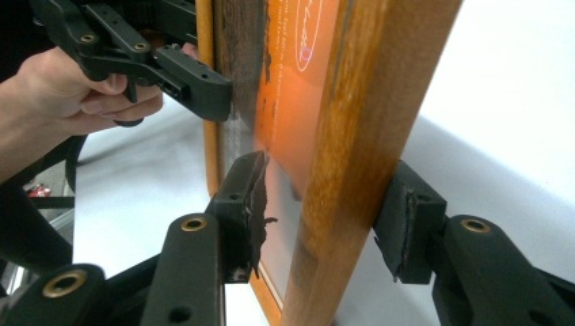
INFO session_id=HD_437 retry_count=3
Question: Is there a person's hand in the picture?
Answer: Yes, a hand can be seen at the left side.

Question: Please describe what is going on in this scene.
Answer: The dark jaws of a gripper are on either side of one edge of a wooden frame, which stands over a white surface. On the left, a hand is holding another dark gripper-like device near the far side of the frame. Inside the frame is a panel with orange, grey and dark areas.

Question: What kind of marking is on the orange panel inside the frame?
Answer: It has a thin white line drawing on it, with some small white writing beside it.

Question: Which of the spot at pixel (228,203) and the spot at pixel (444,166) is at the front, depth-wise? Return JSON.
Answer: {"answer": "spot at pixel (228,203)"}

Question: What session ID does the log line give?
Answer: The session ID is HD_437.

